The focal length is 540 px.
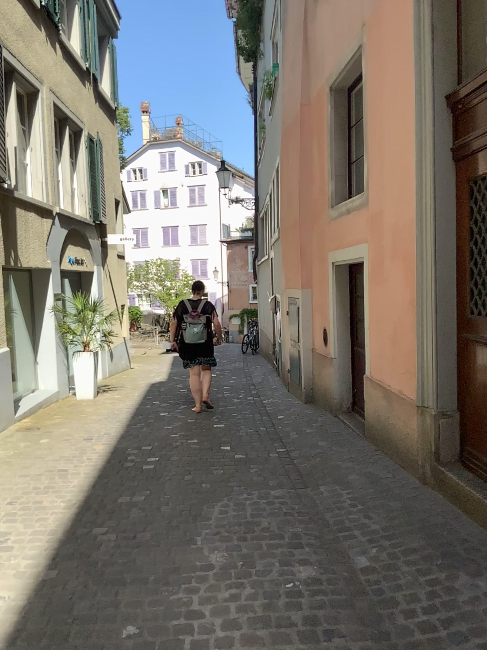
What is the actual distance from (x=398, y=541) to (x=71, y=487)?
232 cm

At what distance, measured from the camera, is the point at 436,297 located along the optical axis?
11.5ft

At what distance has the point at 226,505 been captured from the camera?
3.53m

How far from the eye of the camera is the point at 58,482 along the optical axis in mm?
4047

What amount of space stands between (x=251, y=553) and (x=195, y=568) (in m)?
0.32

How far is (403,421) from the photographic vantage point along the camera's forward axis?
3.91m

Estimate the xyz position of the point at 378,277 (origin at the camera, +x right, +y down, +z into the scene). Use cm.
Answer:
(108, -37, 436)

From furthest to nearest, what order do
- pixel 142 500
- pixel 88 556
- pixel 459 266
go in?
pixel 142 500
pixel 459 266
pixel 88 556

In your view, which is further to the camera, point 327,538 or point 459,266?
point 459,266

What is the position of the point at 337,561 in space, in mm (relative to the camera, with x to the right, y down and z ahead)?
(469, 1202, 2734)

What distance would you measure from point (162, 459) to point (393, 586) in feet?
8.33

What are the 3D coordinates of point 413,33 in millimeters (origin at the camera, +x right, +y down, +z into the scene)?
(1060, -1818, 3393)

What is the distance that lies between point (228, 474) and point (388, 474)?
3.92 ft

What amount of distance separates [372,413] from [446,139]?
7.46ft

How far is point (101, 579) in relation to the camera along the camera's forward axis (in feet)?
8.54

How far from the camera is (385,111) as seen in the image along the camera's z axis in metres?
4.11

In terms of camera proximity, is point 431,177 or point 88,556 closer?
point 88,556

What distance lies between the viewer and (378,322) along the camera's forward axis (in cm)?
441

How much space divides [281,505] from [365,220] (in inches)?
97.7

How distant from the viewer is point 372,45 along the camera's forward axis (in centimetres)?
431

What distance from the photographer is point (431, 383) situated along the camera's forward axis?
352 cm

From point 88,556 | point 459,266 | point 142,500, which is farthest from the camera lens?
point 142,500
